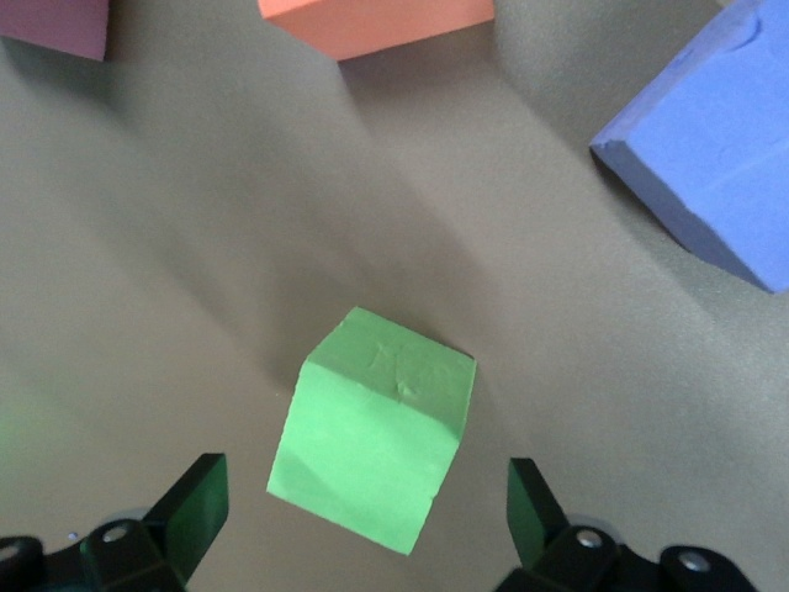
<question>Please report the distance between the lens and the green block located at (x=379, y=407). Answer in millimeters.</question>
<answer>160 millimeters</answer>
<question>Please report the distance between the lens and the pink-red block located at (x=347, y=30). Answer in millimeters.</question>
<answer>154 millimeters</answer>
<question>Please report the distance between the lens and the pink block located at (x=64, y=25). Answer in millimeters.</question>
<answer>188 millimeters</answer>
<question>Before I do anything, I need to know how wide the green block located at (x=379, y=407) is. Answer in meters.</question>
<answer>0.058 meters</answer>
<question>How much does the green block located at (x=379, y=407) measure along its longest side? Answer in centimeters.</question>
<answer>8.2 centimeters</answer>
